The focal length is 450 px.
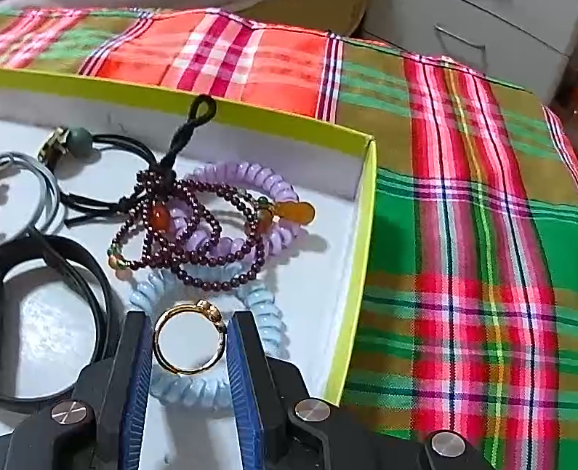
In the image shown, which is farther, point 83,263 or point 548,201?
point 548,201

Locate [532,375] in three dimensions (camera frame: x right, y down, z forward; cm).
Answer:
(9.8, 5.4, 15.1)

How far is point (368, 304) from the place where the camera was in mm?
165

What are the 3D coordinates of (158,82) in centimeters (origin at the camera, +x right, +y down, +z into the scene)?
(-6.7, -8.1, 22.0)

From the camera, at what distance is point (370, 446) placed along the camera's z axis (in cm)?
7.5

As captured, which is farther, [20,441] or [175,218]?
[175,218]

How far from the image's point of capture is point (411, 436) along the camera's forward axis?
134 mm

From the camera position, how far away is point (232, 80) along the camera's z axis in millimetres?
233

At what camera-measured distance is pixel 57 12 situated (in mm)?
284

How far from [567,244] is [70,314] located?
22.4cm

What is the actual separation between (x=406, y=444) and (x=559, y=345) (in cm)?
12.1

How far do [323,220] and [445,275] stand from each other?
2.21 inches

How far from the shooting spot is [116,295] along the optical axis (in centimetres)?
14.7

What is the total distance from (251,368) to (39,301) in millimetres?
93

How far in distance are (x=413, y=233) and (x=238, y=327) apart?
104mm

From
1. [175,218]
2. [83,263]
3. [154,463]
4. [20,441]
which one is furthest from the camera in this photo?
[175,218]

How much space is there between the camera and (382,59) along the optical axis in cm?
27.4

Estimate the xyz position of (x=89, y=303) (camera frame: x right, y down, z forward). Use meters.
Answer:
(-0.065, 0.024, 0.138)

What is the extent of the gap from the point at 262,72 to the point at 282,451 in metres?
0.208

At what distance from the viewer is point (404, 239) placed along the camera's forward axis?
18.7 cm

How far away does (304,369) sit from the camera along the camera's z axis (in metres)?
0.143

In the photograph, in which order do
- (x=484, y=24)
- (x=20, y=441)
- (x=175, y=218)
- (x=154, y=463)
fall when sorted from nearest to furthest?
(x=20, y=441), (x=154, y=463), (x=175, y=218), (x=484, y=24)

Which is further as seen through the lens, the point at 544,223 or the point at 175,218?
the point at 544,223
